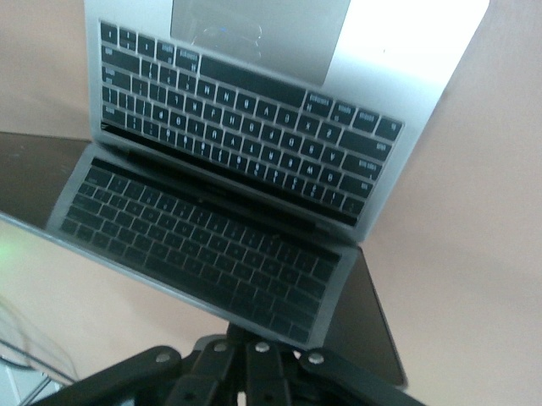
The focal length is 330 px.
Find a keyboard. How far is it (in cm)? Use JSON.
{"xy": [313, 150], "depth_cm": 28.4}
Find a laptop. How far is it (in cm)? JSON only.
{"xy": [257, 126], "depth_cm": 28.9}
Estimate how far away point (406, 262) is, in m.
0.317
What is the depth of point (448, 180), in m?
0.271
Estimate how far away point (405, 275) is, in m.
0.324
